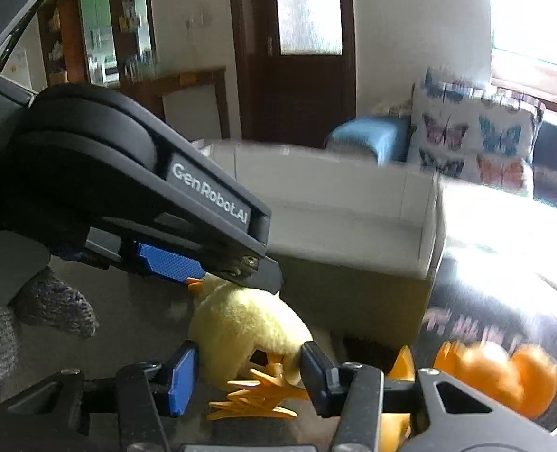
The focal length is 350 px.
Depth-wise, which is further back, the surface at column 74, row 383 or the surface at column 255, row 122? surface at column 255, row 122
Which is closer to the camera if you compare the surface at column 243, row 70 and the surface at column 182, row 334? surface at column 182, row 334
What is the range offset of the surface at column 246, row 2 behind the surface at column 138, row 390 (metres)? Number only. 1.99
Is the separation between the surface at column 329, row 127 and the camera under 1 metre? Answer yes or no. No.
